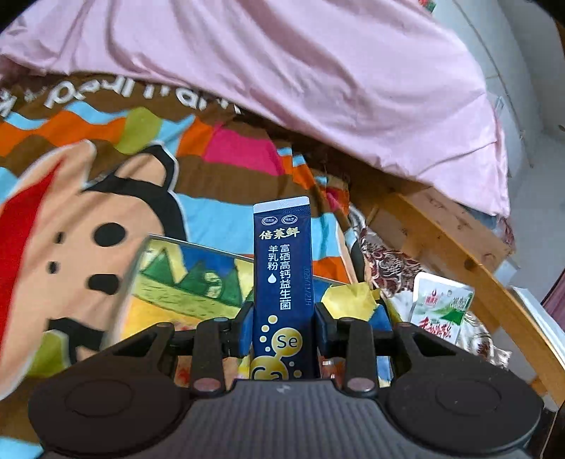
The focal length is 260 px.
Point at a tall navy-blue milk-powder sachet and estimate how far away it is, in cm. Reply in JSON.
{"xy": [283, 268], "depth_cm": 14.1}
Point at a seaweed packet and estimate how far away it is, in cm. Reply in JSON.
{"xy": [441, 307], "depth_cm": 21.3}
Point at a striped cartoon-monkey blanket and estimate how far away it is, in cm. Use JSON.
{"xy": [88, 230], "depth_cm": 24.1}
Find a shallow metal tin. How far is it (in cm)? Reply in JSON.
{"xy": [191, 279], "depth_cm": 31.0}
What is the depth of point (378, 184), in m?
0.683
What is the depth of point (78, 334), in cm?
18.0
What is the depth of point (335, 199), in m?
0.580
